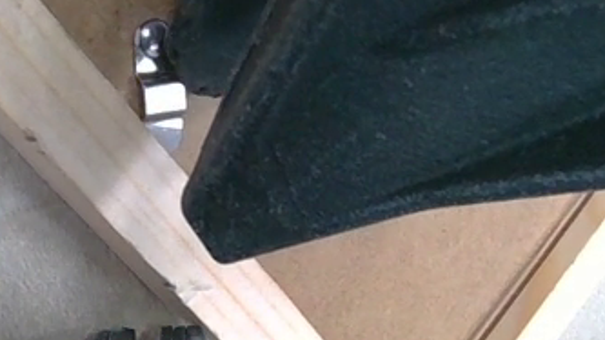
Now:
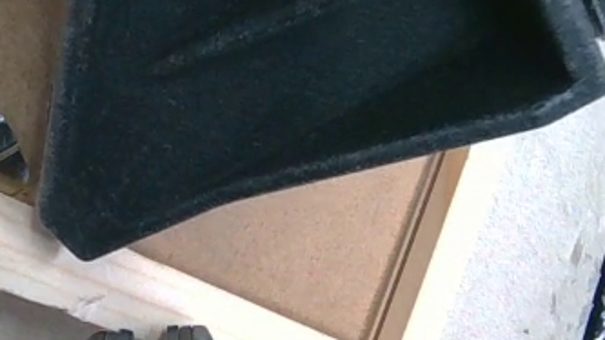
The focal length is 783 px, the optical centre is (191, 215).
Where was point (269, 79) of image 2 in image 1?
moved
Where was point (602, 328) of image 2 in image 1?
out of view
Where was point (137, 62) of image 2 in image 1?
moved
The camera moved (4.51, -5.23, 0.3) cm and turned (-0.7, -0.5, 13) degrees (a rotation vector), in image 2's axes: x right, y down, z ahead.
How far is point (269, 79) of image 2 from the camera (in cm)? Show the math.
Match in image 1: it moved, so can't triangulate
Depth by eye ≈ 10.1 cm
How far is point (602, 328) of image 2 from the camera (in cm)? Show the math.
Match in image 1: out of view, so can't triangulate
Depth by eye ≈ 27.1 cm
